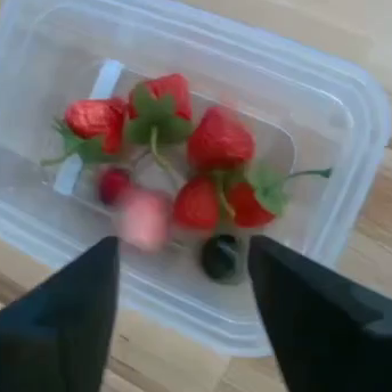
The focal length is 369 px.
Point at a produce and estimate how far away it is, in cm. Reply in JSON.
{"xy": [218, 138], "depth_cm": 17.2}
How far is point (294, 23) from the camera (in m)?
0.19
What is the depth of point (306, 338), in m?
0.07
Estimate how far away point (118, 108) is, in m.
0.20
